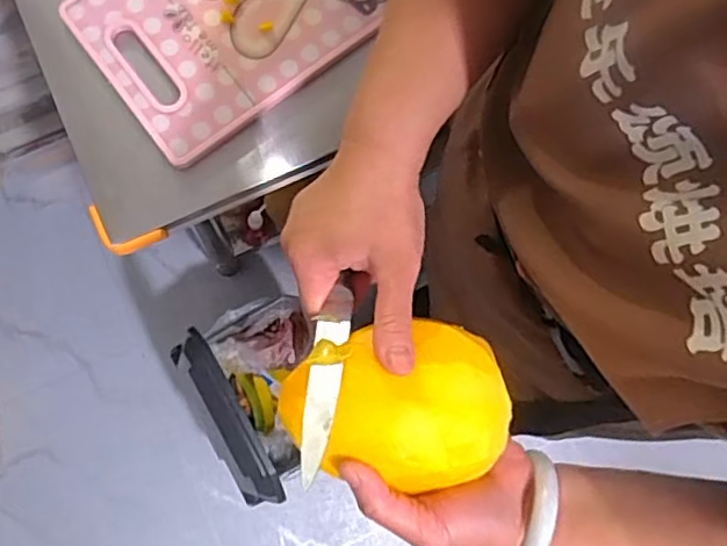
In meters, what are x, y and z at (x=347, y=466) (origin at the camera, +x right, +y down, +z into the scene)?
(-0.012, 0.105, 0.381)

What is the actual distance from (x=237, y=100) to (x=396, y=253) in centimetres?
33.8

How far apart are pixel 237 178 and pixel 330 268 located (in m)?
0.287

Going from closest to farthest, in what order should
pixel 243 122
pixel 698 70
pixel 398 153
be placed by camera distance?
pixel 698 70 → pixel 398 153 → pixel 243 122

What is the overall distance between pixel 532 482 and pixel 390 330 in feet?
0.449

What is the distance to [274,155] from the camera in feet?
2.127

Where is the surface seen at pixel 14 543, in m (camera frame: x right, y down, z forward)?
(-0.651, 0.496, 1.197)

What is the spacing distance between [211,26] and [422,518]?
500 mm

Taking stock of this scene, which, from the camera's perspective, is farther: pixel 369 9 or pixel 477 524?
pixel 369 9

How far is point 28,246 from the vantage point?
1.300 metres

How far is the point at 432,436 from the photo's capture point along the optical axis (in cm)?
37.6

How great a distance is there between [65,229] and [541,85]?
1.190 metres

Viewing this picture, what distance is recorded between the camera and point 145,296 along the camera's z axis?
4.367 ft

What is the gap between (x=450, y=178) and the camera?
0.542 metres

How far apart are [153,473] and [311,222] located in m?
1.034

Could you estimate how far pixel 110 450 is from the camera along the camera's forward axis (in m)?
1.263

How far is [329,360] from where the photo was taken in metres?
0.383

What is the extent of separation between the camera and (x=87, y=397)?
50.21 inches

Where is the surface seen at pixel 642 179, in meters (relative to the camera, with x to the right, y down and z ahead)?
(0.124, -0.045, 0.320)

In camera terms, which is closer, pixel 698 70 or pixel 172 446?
pixel 698 70

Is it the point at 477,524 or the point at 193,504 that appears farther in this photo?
the point at 193,504

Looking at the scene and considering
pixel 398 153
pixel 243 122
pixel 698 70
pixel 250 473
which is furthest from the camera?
pixel 250 473

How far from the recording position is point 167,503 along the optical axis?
1.252 metres
